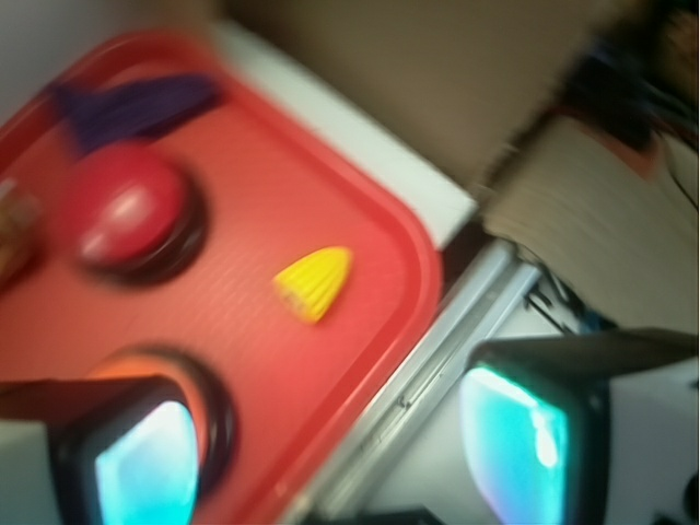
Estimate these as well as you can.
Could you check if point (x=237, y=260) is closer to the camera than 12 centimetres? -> no
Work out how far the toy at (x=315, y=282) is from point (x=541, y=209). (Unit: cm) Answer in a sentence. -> It comes to 14.3 centimetres.
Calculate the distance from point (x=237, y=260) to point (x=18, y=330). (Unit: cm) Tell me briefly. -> Straight line: 13.5 centimetres.
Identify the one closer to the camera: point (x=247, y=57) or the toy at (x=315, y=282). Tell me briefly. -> the toy at (x=315, y=282)
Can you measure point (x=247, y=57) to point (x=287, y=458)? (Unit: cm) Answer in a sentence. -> They're about 27.4 centimetres apart.
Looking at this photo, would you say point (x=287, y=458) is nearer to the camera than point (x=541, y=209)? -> yes
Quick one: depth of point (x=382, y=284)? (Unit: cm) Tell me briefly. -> Somewhere near 21.6 centimetres.
